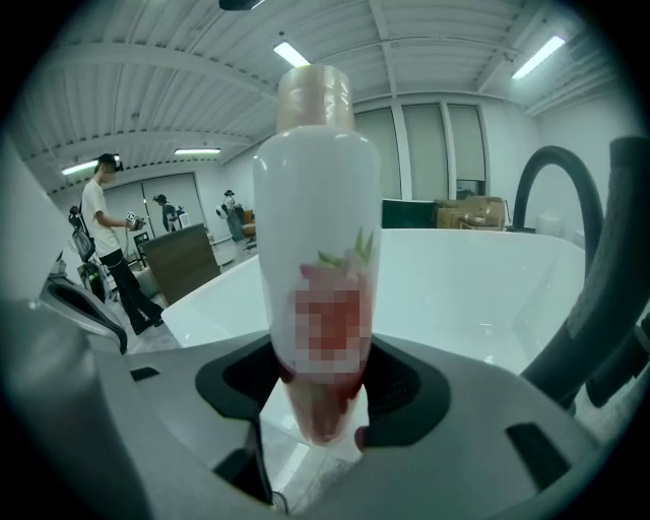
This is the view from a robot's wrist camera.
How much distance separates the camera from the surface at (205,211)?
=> 445.6 centimetres or so.
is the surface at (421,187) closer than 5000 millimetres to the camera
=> Yes
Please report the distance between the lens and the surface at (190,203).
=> The depth is 400.6 centimetres.
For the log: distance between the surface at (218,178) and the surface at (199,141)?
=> Estimated: 210.5 centimetres.
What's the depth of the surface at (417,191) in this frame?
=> Roughly 277.9 centimetres from the viewpoint.
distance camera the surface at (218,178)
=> Roughly 455.8 centimetres from the viewpoint.
